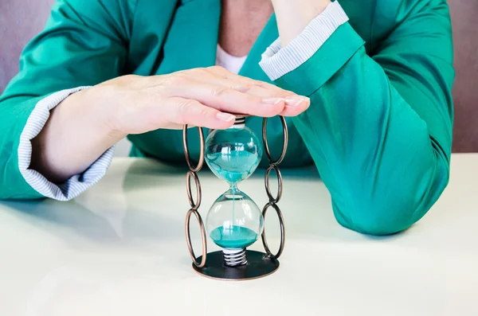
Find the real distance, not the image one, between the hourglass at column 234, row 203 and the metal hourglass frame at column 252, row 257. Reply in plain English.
Straight-line distance, the hourglass at column 234, row 203 to the metal hourglass frame at column 252, row 257: 65 millimetres.

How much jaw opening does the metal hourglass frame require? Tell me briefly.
The metal hourglass frame has a width of 80 millimetres.

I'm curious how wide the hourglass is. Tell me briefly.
Edge to edge, the hourglass spans 71 millimetres.

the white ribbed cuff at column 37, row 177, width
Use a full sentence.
The physical width of the white ribbed cuff at column 37, row 177 comes out to 101 millimetres.

